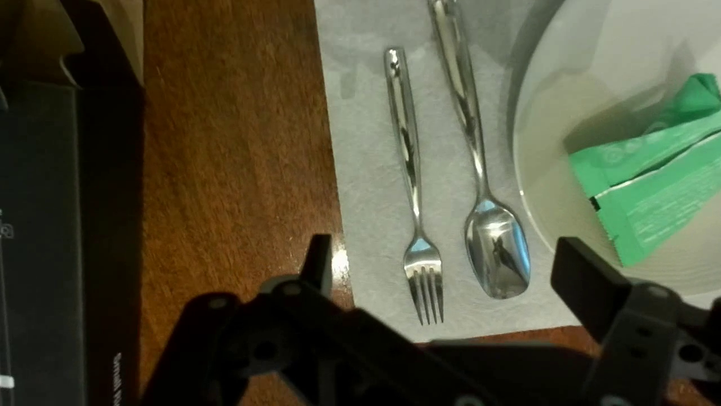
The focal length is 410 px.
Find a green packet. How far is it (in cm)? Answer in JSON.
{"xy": [664, 186], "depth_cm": 24.0}
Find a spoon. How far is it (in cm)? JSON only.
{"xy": [496, 248], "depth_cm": 27.0}
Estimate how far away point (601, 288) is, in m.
0.128
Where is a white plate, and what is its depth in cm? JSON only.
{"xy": [543, 163], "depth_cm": 25.0}
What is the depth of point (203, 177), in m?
0.274
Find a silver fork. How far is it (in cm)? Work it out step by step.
Location: (404, 124)
Endpoints: (401, 47), (428, 324)
Apparent size = √((428 - 401)² + (324 - 47)²) = 278 px
True size ≈ 18.8 cm
Distance = focal length · true size / apparent size = 410 · 18.8 / 278 = 27.7 cm
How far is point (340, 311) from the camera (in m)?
0.099
